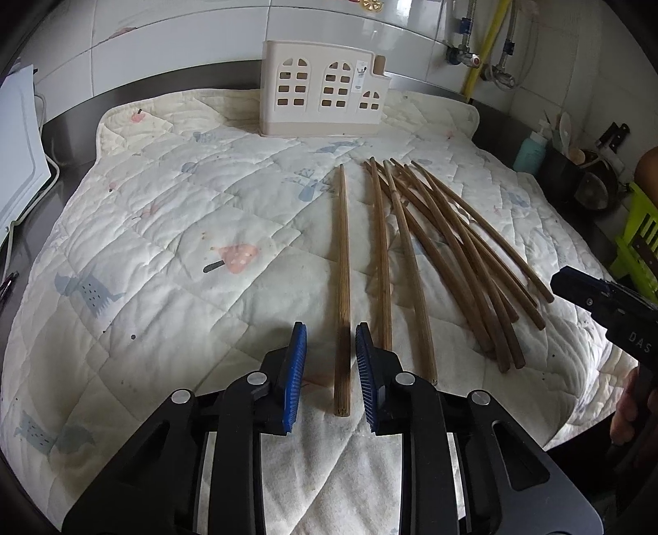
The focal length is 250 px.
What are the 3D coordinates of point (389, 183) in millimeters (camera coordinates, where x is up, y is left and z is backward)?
(84, -58, -244)

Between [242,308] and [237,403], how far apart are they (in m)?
0.077

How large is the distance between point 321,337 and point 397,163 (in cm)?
24.4

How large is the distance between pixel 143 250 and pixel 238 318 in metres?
0.097

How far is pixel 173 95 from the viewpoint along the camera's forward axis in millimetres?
274

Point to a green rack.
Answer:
[645, 231]

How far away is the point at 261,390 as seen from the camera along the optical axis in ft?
0.229

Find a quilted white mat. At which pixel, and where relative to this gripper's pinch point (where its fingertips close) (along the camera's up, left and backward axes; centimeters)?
(163,229), offset (6.3, 13.0, -3.4)

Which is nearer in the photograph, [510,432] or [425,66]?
[510,432]

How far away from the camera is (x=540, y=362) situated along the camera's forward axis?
0.125 m

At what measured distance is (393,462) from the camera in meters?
0.087

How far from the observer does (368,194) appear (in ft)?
0.760

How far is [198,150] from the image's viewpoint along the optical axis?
267 mm

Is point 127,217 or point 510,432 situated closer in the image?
point 510,432

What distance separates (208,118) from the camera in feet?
1.065

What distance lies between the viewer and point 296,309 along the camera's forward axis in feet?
0.454

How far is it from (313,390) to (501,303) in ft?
0.443

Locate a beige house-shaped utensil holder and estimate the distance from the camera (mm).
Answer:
[324,97], 295 mm

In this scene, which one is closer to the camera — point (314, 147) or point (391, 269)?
point (391, 269)

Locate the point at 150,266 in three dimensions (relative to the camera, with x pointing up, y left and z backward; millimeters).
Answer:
(0, 122, -140)
